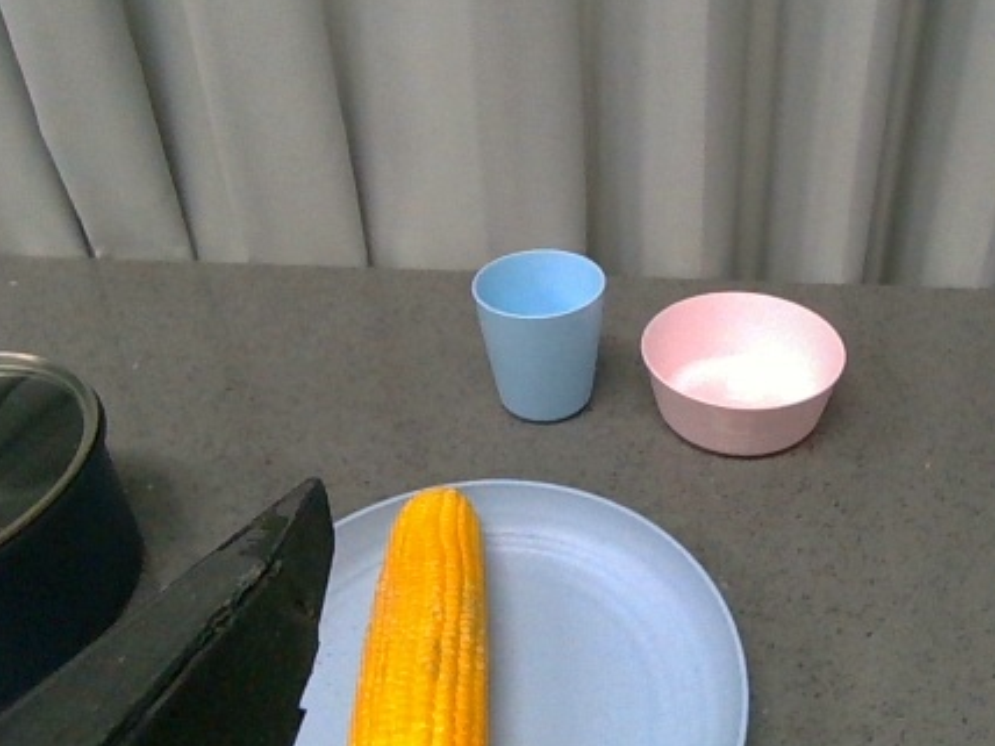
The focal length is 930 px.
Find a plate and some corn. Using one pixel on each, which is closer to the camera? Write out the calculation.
Plate: at (619, 656), depth ≈ 41.0 cm
Corn: at (417, 737), depth ≈ 33.1 cm
Depths: 33.1 < 41.0
Closer to the camera: corn
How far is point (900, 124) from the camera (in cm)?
68.4
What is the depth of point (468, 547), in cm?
42.3
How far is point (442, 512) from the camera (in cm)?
43.6
